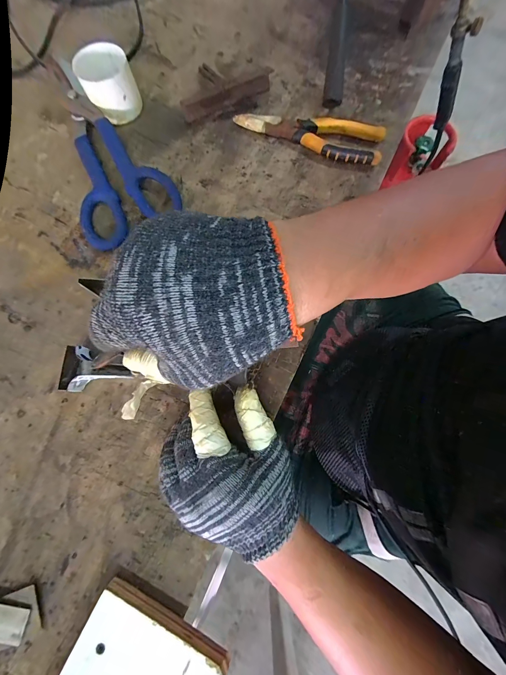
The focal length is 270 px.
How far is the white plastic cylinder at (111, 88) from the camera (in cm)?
35.5
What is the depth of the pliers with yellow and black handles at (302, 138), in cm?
34.6
